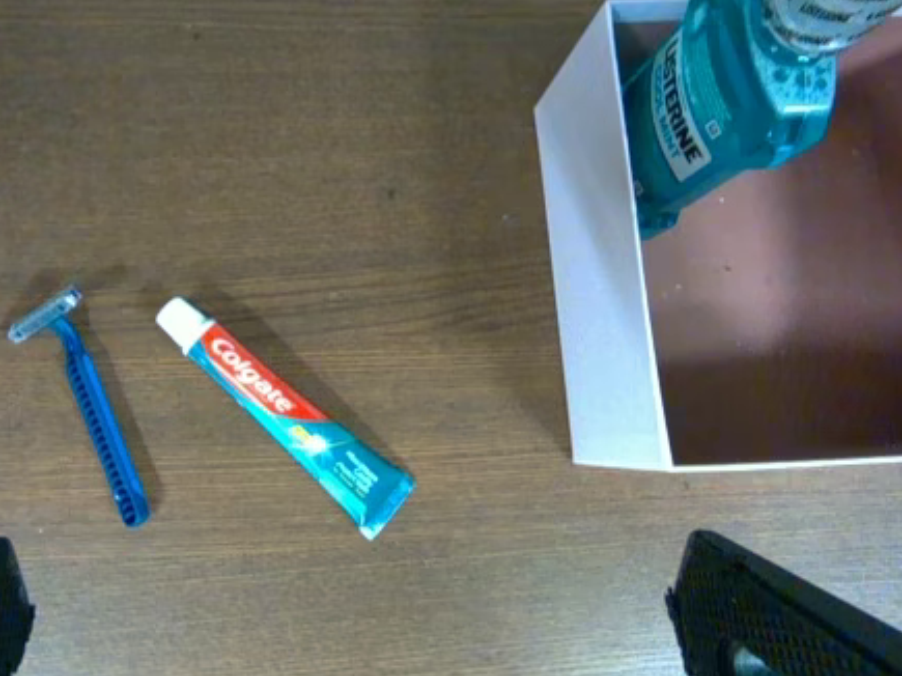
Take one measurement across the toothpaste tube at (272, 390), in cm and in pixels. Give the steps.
Real span: about 14.2 cm
Opposite edges: (180, 298), (394, 512)
Span in the image = sqrt((394 - 180)^2 + (512 - 298)^2) = 303 px
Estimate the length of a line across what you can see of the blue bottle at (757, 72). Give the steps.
Real span: about 6.6 cm
Opposite edges: (685, 18), (826, 124)
Span in the image = sqrt((826 - 685)^2 + (124 - 18)^2) = 176 px
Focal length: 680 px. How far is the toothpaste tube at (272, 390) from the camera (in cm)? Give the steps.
Distance = focal length * real span / span in the image = 680 * 14.2 / 303 = 31.9 cm
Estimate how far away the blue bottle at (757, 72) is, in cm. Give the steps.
Distance = focal length * real span / span in the image = 680 * 6.6 / 176 = 25.5 cm
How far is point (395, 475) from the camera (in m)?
0.320
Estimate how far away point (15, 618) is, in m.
0.093
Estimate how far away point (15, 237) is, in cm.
33.6
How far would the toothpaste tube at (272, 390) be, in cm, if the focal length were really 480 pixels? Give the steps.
Distance = focal length * real span / span in the image = 480 * 14.2 / 303 = 22.5 cm
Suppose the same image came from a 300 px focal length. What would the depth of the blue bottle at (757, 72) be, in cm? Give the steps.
Distance = focal length * real span / span in the image = 300 * 6.6 / 176 = 11.2 cm
